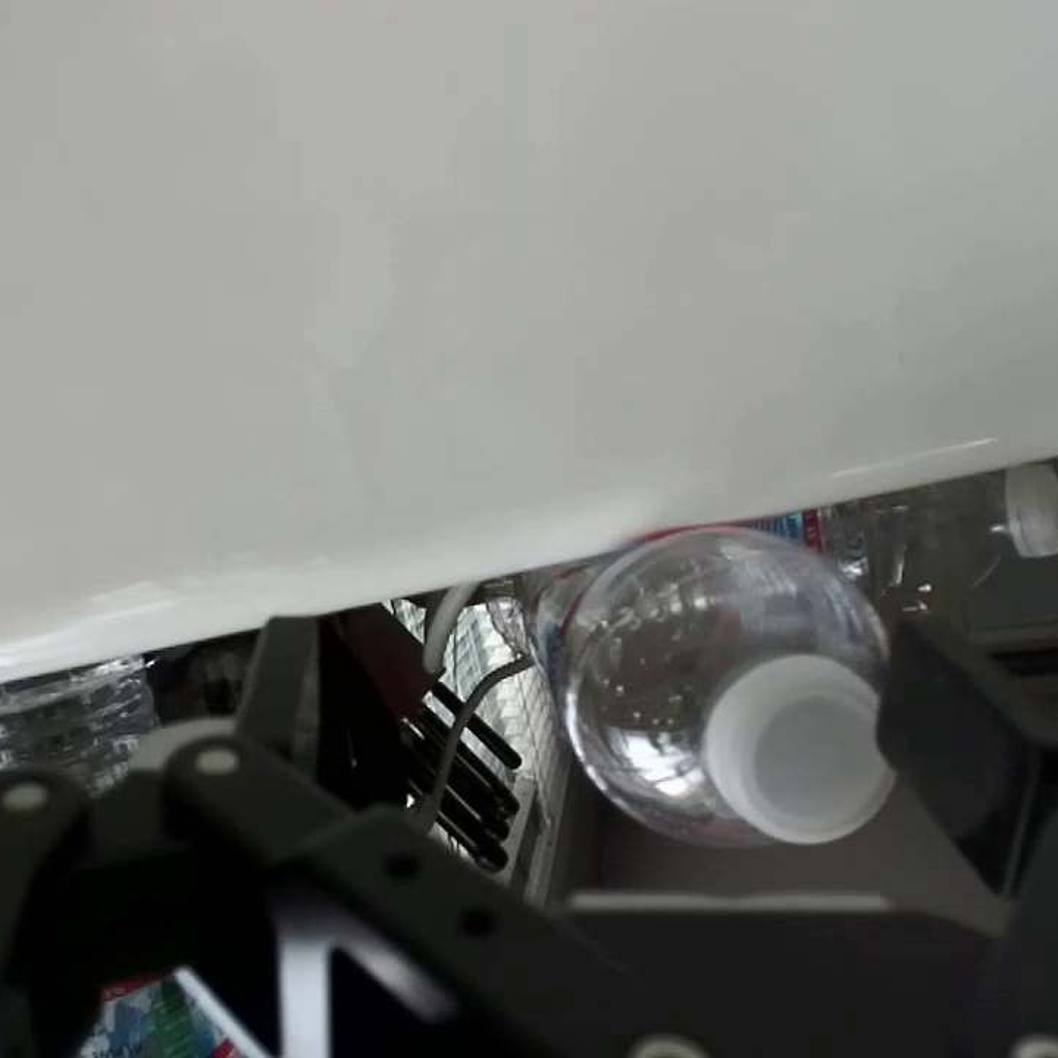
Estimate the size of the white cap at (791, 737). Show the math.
Real span ≈ 2.9 cm
Edge pixels: (775, 659), (814, 843)
Apparent span = sqrt((814 - 775)^2 + (843 - 659)^2) = 188 px
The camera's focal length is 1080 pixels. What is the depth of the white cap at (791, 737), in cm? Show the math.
Depth = focal length * real span / apparent span = 1080 * 2.9 / 188 = 16.7 cm
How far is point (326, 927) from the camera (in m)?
0.091
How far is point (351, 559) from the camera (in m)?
0.223
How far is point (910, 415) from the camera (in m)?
0.202
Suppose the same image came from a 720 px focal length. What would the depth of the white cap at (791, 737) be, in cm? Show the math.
Depth = focal length * real span / apparent span = 720 * 2.9 / 188 = 11.1 cm
